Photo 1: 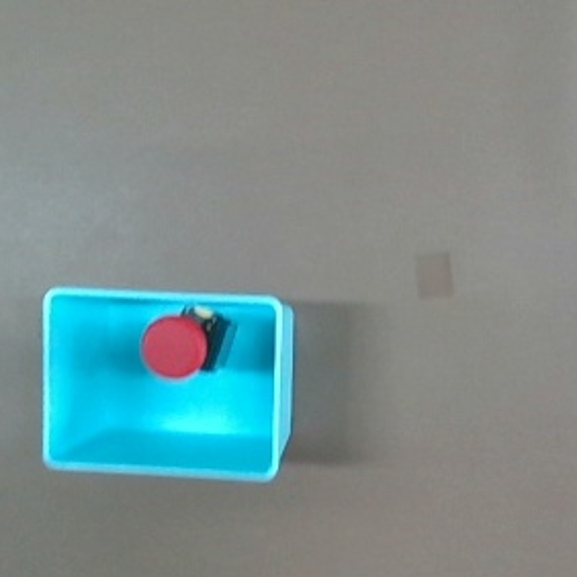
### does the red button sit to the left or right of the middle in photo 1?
Left.

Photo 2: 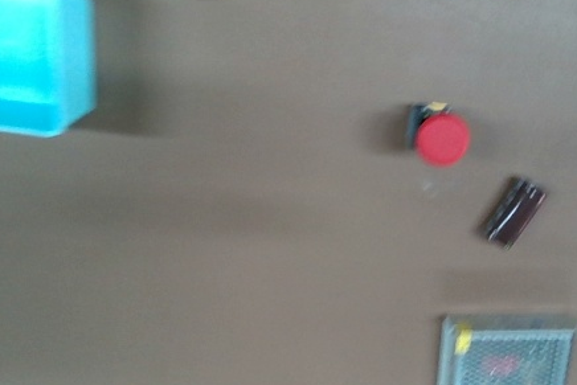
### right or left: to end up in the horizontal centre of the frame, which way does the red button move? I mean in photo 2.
Left.

